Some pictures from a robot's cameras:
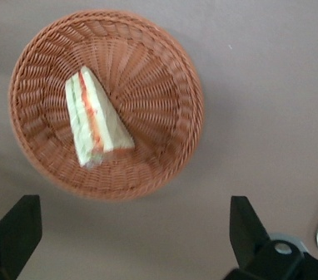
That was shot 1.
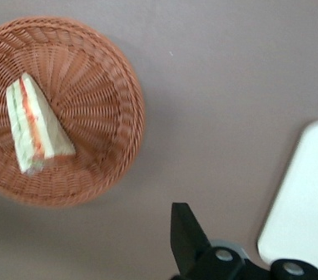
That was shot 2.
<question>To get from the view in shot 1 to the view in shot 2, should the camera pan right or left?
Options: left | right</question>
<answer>right</answer>
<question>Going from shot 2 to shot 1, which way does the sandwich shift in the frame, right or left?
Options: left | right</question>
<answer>right</answer>
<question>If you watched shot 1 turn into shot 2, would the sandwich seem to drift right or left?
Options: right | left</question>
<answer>left</answer>
